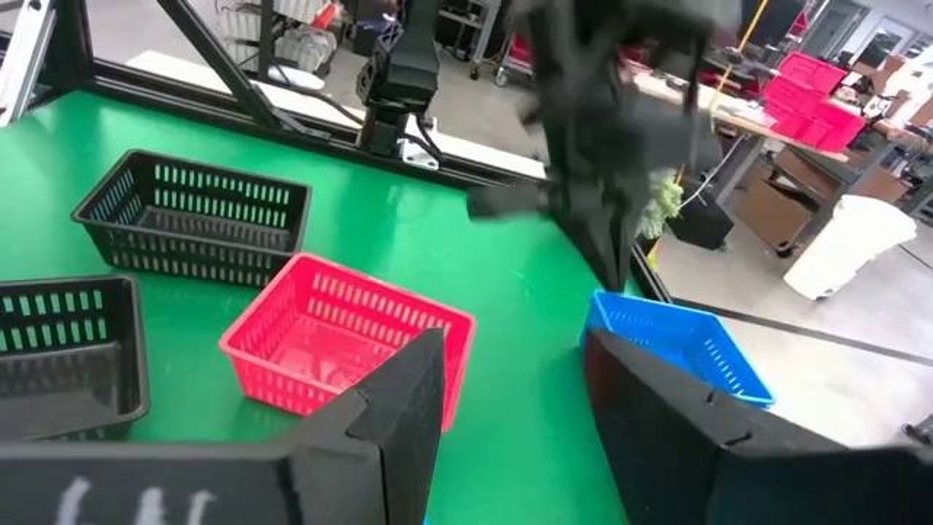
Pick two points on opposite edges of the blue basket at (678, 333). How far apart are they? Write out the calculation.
Physical size ≈ 15.8 cm
Opposite edges: (589, 312), (750, 365)
Size in pixels = sqrt((750 - 589)^2 + (365 - 312)^2) = 169 px
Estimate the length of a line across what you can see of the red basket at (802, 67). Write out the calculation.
Physical size ≈ 26.7 cm
Opposite edges: (785, 60), (836, 84)
Size in pixels = sqrt((836 - 785)^2 + (84 - 60)^2) = 56 px
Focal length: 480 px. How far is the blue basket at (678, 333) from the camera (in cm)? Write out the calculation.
Depth = focal length * physical size / size in pixels = 480 * 15.8 / 169 = 44.9 cm
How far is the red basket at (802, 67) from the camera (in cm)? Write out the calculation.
Depth = focal length * physical size / size in pixels = 480 * 26.7 / 56 = 228.9 cm
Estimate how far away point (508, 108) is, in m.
3.770
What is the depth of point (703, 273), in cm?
258.0
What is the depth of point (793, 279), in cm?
286.2
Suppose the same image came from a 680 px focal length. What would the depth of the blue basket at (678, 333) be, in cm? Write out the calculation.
Depth = focal length * physical size / size in pixels = 680 * 15.8 / 169 = 63.6 cm
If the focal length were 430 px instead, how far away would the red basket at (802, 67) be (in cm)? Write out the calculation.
Depth = focal length * physical size / size in pixels = 430 * 26.7 / 56 = 205.0 cm
